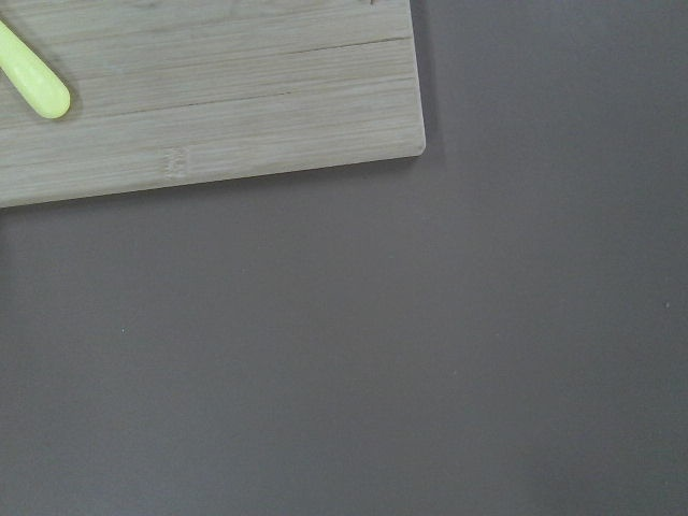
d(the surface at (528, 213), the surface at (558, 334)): 7.5 centimeters
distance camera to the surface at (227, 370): 30.2 centimeters
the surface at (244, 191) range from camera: 29.9 centimeters
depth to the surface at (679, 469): 30.2 centimeters
